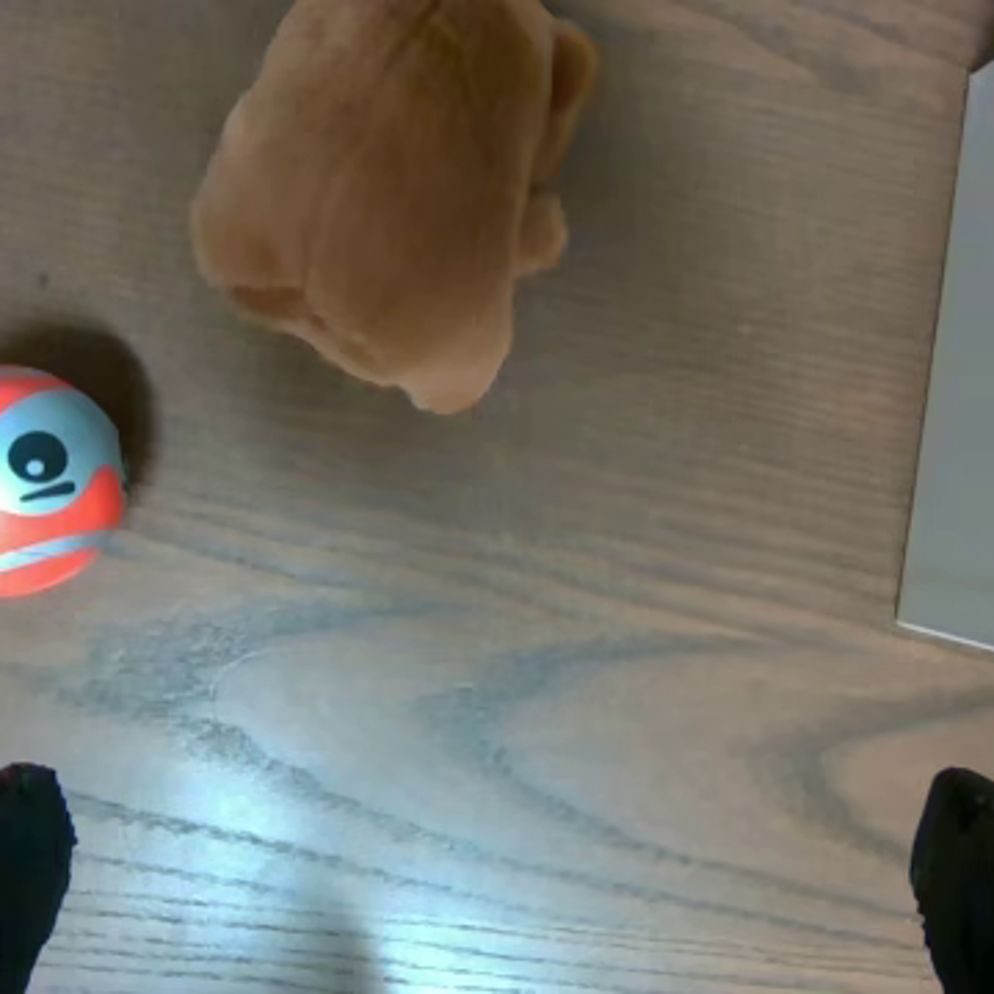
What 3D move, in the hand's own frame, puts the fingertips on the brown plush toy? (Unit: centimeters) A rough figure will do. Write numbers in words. two centimetres left, four centimetres up, fourteen centimetres forward
